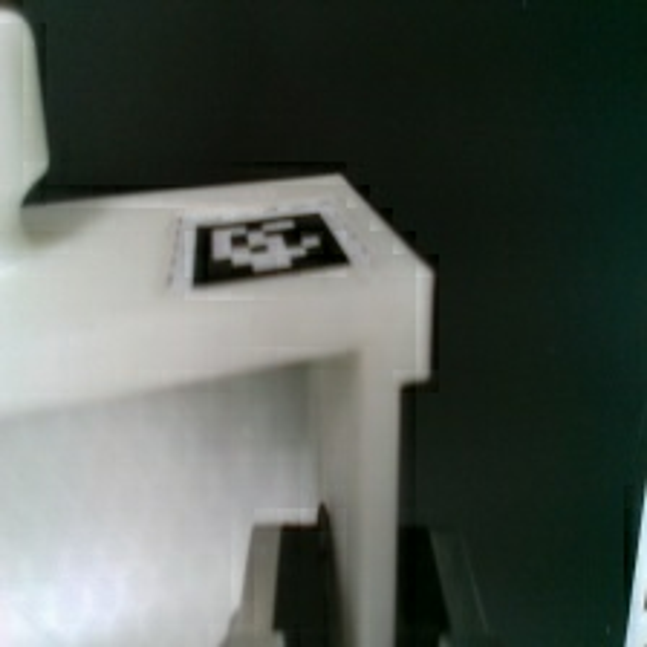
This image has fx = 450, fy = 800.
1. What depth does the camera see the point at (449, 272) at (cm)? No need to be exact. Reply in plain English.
That's 14 centimeters.
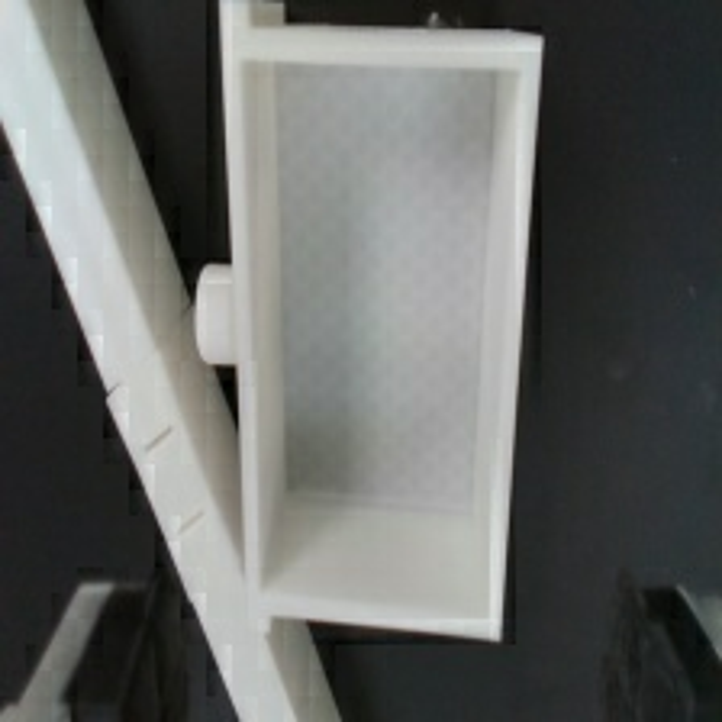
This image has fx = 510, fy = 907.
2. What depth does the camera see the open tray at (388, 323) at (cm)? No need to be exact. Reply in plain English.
That's 19 centimeters.
